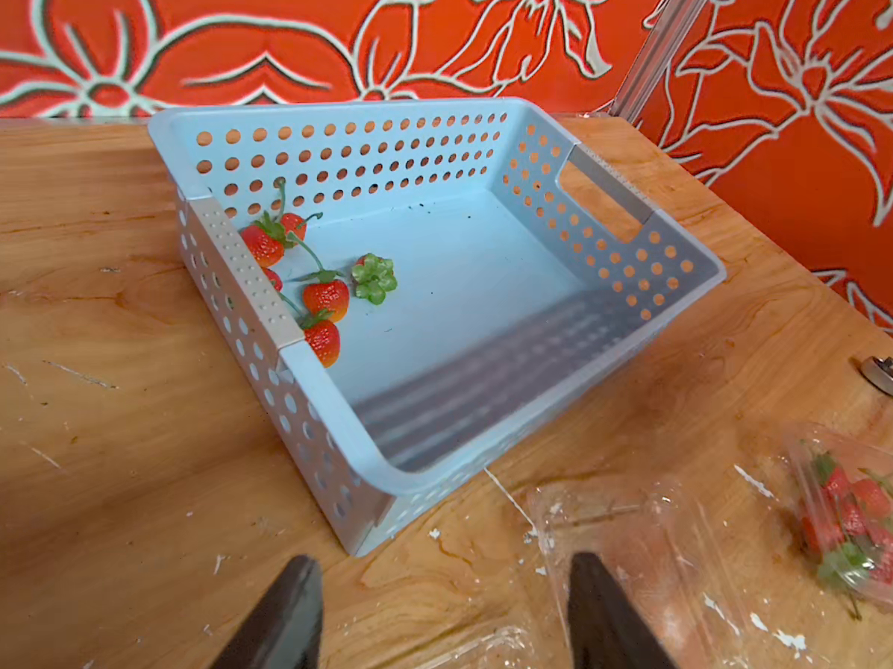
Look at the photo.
[request] If I wanted my jaws lined up with the blue basket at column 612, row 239, how far would I slide sideways, in meters? Answer in a sentence.
[reply] I'd say 0.126 m to the right.
[request] Approach-axis distance from fingertips to the blue basket, please. In meters, please. Tell me briefly.
[reply] Looks like 0.293 m.
